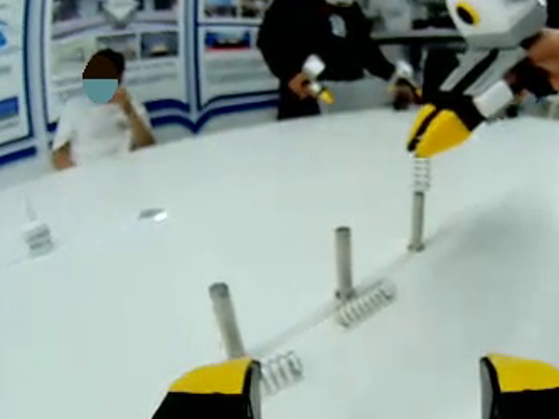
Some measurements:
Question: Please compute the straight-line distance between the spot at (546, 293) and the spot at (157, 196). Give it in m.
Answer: The distance from the spot at (546, 293) to the spot at (157, 196) is 0.541 m.

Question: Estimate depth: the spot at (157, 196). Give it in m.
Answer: The image puts the spot at (157, 196) at a depth of 0.561 m.

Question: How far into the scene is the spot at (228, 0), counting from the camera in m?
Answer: From the lens, the spot at (228, 0) is about 2.162 m away.

